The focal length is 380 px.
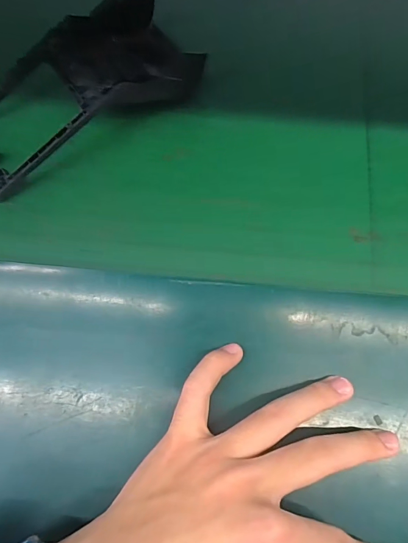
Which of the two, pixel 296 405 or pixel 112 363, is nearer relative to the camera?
pixel 296 405

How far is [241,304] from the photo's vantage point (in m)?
0.23

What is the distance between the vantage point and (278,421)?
193 mm

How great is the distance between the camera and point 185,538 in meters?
0.16

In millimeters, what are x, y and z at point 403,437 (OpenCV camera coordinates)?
(113, 95, 217)

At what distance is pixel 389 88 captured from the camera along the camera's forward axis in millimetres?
300

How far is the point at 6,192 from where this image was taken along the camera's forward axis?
0.26m

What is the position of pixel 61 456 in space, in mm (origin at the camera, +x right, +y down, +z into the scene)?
(-81, 107, 208)

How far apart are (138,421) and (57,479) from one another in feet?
0.18

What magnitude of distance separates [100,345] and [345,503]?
16.4 centimetres

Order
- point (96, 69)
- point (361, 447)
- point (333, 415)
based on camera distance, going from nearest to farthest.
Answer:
point (361, 447)
point (333, 415)
point (96, 69)

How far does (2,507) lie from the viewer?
0.21 metres

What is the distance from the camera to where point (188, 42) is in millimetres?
333

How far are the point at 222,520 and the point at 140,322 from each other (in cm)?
11.2

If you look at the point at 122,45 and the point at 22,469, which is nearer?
the point at 22,469

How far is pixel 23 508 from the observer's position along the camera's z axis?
204mm

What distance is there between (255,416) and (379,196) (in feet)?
0.59

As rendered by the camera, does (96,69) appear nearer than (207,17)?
Yes

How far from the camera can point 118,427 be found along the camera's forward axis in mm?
213

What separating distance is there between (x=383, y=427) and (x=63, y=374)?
189mm

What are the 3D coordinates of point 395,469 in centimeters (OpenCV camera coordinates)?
(10.7, 11.1, 21.3)

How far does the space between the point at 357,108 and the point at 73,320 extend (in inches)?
10.13

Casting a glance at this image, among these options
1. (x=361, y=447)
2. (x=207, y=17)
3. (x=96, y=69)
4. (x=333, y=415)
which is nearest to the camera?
(x=361, y=447)
